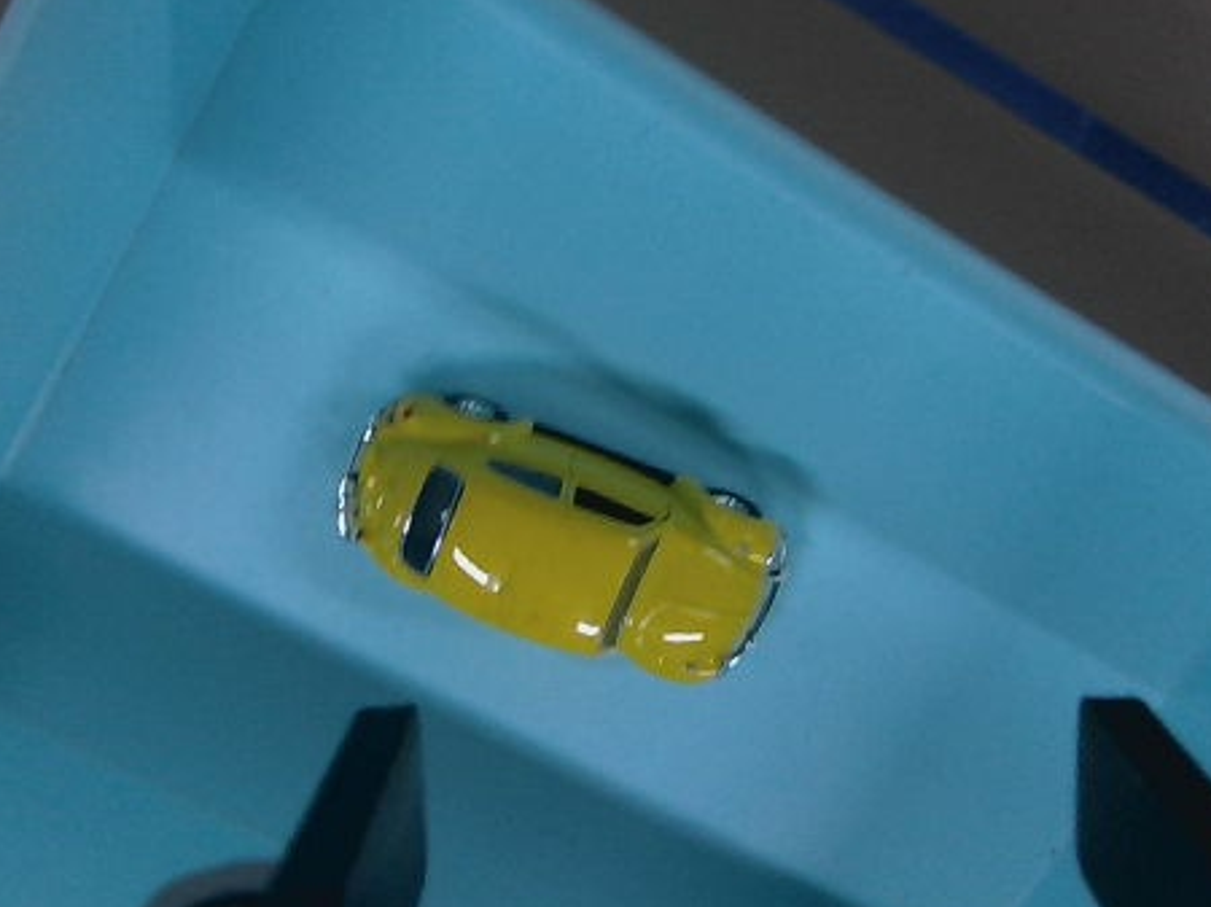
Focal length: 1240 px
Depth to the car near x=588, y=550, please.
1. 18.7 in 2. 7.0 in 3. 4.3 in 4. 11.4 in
4.
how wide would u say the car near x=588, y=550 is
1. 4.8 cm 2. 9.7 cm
1.
